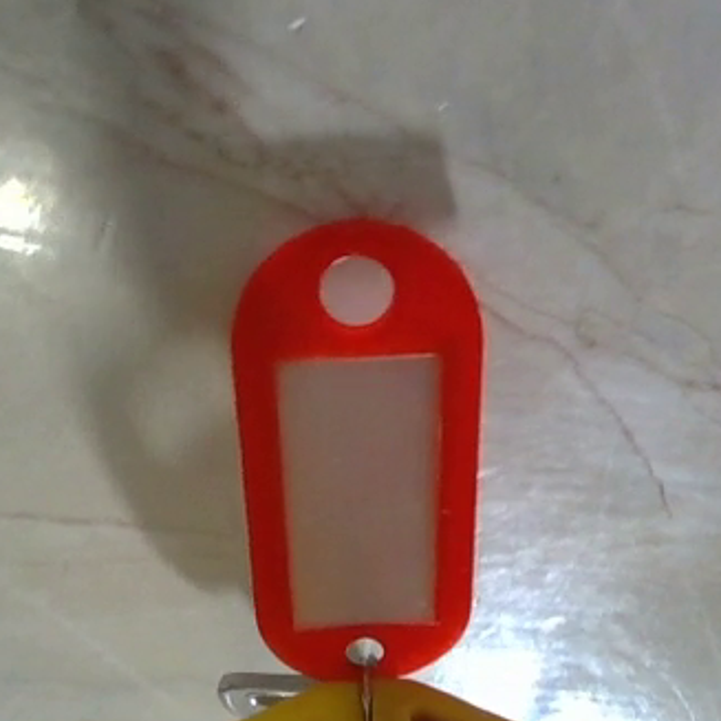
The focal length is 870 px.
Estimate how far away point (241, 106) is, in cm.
6.5
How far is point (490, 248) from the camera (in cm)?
7.5
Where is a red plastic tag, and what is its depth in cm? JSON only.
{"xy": [356, 334], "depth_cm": 7.7}
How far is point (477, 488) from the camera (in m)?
0.087
